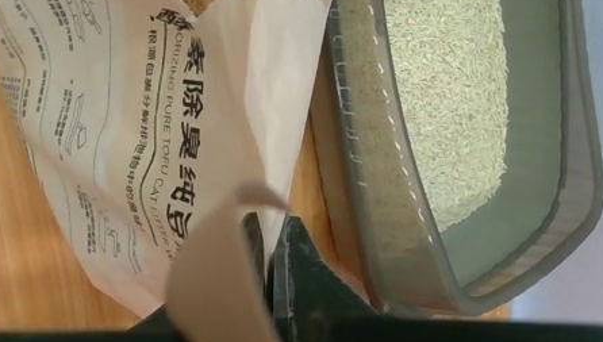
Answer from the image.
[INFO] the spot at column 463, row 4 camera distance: 520 millimeters
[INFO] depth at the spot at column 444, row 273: 403 millimeters
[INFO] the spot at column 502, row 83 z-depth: 571 millimeters
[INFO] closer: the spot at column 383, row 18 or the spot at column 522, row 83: the spot at column 383, row 18
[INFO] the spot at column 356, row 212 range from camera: 412 millimeters
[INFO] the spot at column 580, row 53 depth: 507 millimeters
